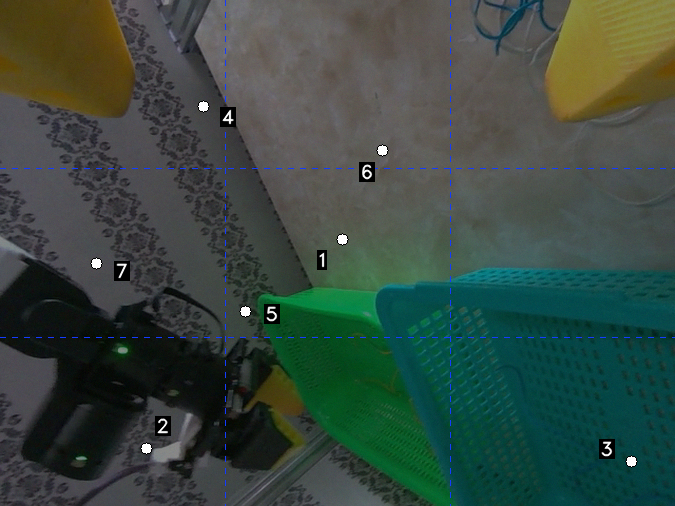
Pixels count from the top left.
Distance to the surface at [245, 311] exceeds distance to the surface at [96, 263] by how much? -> approximately 0.120 metres
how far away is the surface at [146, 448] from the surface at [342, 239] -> approximately 0.448 metres
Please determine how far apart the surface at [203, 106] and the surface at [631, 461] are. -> approximately 0.732 metres
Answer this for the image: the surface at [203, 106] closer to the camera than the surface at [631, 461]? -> no
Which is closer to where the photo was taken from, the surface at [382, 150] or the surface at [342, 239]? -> the surface at [382, 150]
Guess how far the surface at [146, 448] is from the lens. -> approximately 0.635 metres
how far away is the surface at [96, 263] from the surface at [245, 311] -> approximately 0.244 metres
